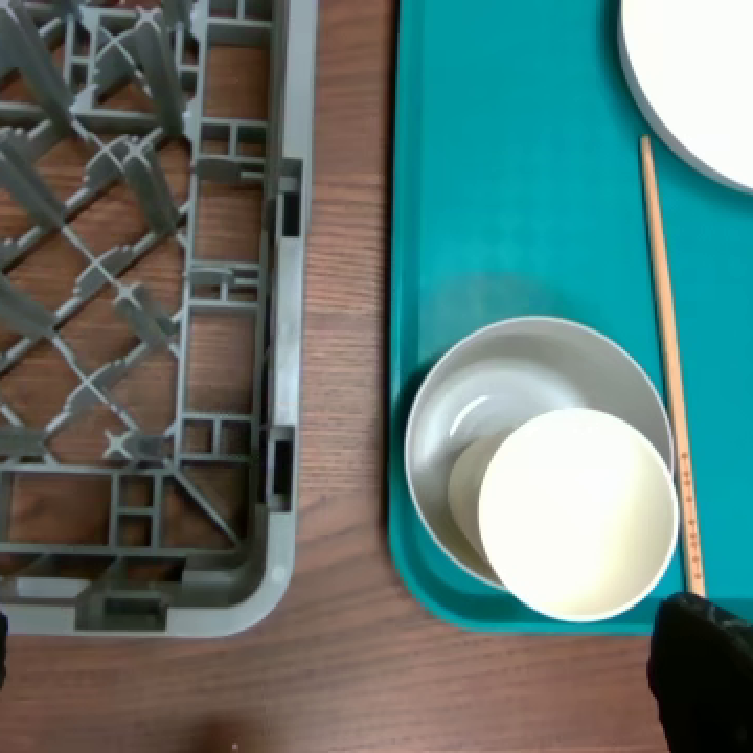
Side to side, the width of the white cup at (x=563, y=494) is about 76mm.
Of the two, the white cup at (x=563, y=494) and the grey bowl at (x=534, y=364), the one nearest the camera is the white cup.
